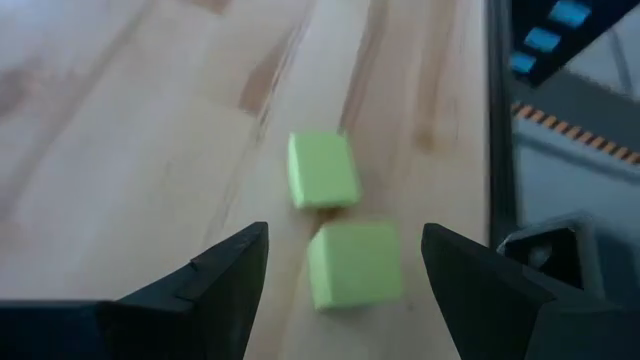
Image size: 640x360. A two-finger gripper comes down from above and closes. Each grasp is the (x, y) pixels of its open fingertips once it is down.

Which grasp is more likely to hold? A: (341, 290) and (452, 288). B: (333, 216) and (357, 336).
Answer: B

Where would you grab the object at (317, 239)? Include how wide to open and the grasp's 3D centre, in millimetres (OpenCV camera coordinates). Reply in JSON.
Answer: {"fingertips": [[285, 273], [403, 270]], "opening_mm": 55, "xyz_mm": [11, 40, 145]}

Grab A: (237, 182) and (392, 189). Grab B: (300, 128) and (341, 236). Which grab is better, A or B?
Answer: A

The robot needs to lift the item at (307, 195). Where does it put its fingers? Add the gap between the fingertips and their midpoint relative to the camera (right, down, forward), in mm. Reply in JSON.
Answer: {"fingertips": [[265, 182], [366, 176]], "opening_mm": 53, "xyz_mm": [-2, -2, 165]}

